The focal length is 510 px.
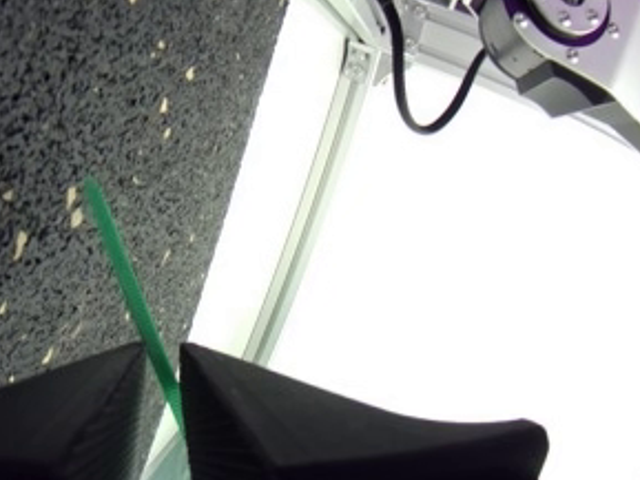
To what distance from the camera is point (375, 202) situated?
652 mm

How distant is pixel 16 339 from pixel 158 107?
8.4cm

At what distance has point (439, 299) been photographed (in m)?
0.671

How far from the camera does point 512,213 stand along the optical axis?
0.624 meters

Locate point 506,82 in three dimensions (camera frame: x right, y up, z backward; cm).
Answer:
(22.8, 17.5, -54.6)

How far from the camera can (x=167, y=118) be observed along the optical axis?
0.519 ft

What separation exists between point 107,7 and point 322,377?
68.4 centimetres

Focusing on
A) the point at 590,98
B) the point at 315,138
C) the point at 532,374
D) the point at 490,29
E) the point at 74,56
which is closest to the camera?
the point at 74,56

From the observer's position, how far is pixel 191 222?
223 mm

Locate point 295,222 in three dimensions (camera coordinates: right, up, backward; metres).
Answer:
(-0.031, 0.022, -0.636)

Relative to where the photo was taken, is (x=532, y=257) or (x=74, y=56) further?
(x=532, y=257)

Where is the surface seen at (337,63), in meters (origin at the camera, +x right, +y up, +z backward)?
(0.027, 0.192, -0.533)

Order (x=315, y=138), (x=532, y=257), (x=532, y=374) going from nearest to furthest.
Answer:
(x=315, y=138)
(x=532, y=257)
(x=532, y=374)

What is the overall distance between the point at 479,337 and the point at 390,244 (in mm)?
186

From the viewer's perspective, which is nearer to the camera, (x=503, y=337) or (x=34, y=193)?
(x=34, y=193)

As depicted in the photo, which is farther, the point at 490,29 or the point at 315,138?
the point at 315,138

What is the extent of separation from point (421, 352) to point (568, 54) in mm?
570

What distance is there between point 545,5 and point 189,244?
191mm

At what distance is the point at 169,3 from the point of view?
129 millimetres

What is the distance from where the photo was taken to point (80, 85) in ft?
0.347

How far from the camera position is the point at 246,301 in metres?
0.541

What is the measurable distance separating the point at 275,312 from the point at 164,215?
0.501m

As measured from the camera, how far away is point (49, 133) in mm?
101
